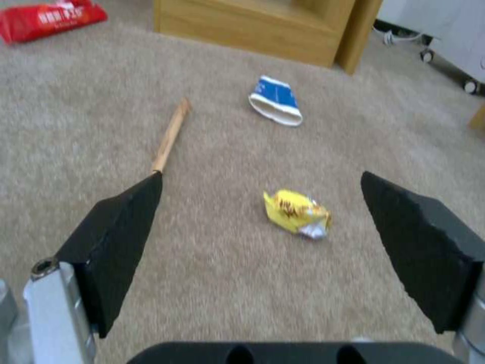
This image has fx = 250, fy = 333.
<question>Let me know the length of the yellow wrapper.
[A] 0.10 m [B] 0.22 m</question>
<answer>[A]</answer>
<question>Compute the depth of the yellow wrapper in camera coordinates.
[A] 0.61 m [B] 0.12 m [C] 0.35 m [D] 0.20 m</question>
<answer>[C]</answer>
